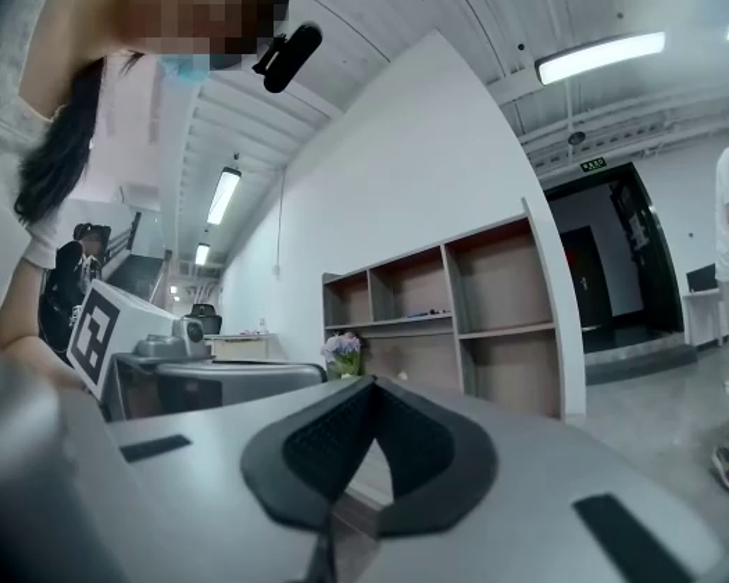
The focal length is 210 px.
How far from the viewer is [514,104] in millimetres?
1241

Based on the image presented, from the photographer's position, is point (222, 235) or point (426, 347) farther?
point (222, 235)

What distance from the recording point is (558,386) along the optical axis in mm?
411

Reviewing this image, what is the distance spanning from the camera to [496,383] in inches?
21.31

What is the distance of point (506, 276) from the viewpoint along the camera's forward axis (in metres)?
0.548

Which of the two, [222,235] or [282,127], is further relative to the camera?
[222,235]

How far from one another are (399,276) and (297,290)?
36.74 inches

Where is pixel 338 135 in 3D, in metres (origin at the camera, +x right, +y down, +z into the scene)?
(-0.223, -1.183, 1.373)

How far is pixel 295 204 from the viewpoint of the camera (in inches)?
68.79

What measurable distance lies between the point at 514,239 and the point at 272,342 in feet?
6.363

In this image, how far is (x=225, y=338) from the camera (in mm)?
1247

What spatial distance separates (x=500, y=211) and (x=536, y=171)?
2769mm

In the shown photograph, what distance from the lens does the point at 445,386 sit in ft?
2.199

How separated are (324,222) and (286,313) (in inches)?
30.69

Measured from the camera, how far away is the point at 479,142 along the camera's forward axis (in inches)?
24.67

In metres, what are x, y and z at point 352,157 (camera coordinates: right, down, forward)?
(-0.093, -0.850, 1.199)

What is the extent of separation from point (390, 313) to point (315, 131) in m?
1.931

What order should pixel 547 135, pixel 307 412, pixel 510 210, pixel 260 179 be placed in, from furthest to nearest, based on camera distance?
pixel 260 179 → pixel 547 135 → pixel 510 210 → pixel 307 412

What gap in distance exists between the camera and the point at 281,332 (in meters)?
1.707

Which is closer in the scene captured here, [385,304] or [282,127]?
[385,304]

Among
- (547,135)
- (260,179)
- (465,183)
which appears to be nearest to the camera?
(465,183)

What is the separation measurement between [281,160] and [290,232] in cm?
103.4

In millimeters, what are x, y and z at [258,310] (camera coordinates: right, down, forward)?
(-1140, 208, 2184)
